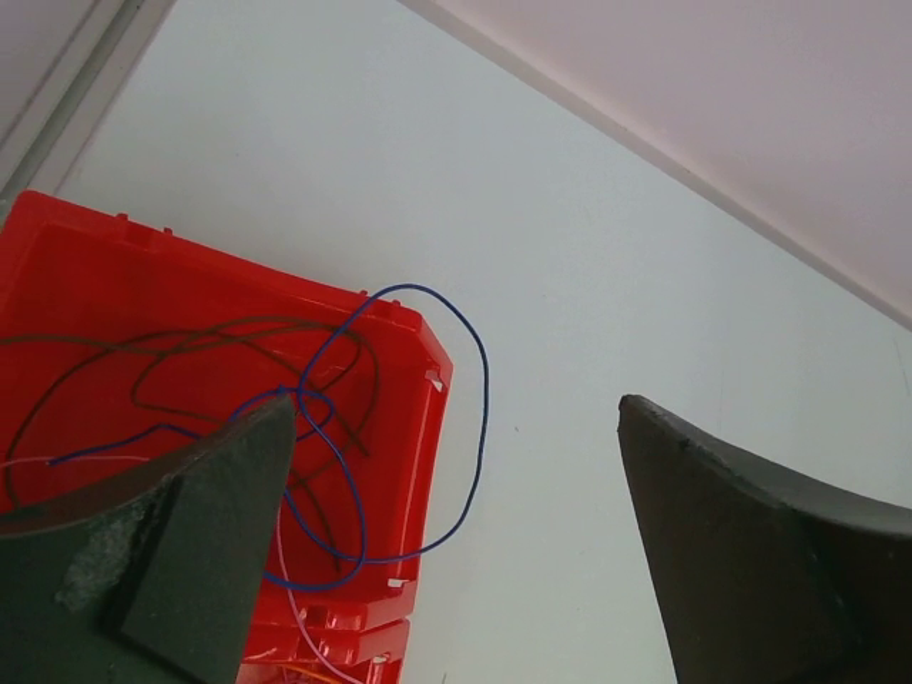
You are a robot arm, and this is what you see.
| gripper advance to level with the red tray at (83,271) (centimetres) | 6 |
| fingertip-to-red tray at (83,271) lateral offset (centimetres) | left by 13 |
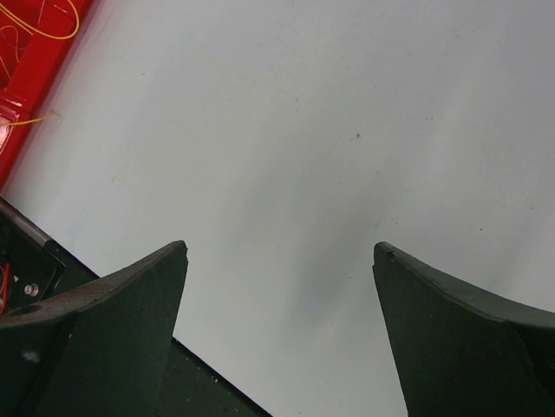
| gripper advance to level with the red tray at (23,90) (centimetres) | 27 |
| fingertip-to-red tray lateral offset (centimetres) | left by 29 |
